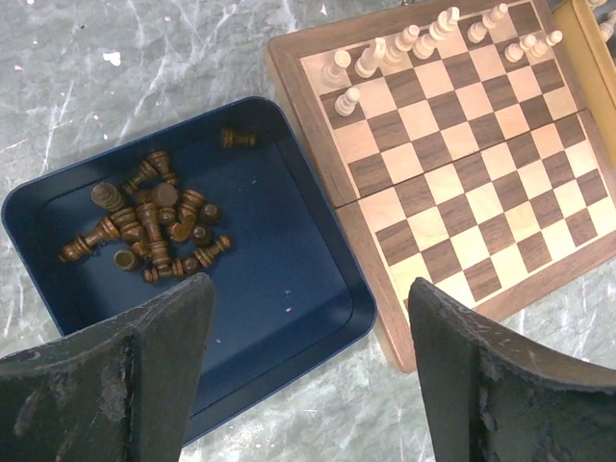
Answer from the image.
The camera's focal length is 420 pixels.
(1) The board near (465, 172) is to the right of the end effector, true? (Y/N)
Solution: Y
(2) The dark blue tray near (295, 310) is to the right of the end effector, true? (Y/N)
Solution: N
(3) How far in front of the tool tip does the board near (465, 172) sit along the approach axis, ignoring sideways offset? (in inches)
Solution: Estimated 7.5 inches.
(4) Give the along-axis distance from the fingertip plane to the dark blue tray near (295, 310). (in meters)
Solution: About 0.082 meters along the axis.
